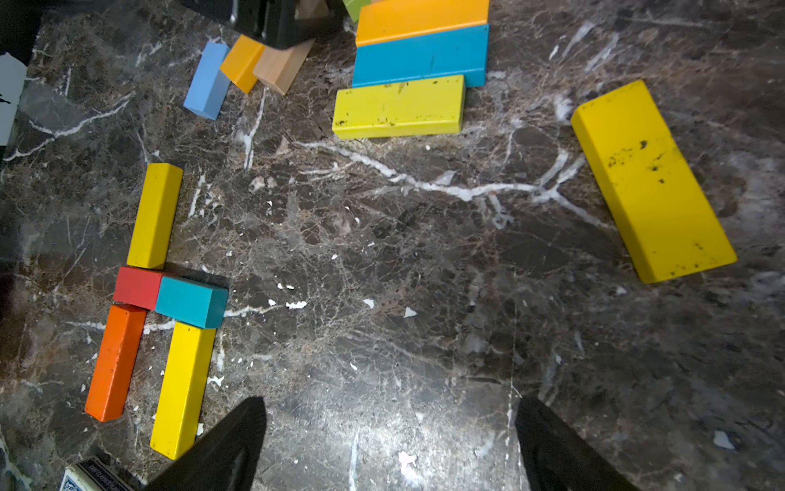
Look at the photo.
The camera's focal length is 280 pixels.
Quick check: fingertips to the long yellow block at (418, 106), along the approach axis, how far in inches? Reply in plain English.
The long yellow block at (418, 106): 5.3 in.

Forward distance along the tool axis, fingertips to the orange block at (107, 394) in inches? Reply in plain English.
About 3.8 in, forward only.

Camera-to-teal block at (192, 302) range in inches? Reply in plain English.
About 8.6 in from the camera.

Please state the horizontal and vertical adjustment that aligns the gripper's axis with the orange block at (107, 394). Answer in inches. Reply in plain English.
Move the gripper 9.6 in to the left and 4.8 in down.

